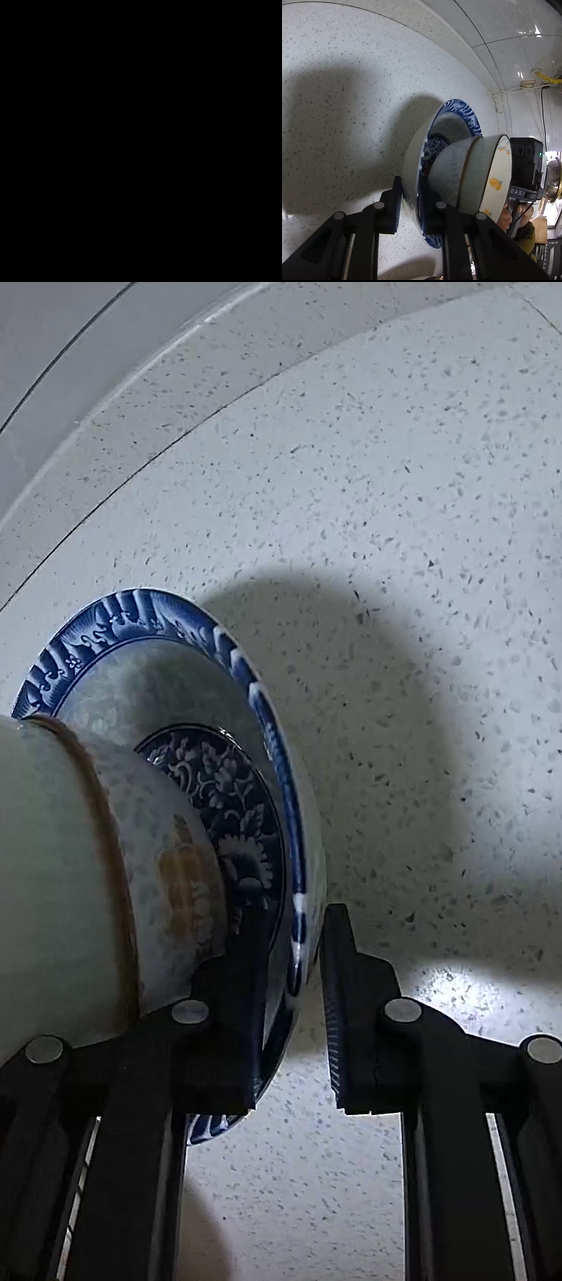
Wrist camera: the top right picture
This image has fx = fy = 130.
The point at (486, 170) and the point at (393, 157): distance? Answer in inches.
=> around 3.5 inches
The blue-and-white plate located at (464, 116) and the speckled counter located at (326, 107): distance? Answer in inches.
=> around 6.4 inches
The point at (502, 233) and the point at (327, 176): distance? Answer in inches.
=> around 5.0 inches
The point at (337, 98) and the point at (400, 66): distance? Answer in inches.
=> around 3.5 inches
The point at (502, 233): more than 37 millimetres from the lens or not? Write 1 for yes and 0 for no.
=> 1
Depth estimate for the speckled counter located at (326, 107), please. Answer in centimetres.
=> around 8.3 centimetres
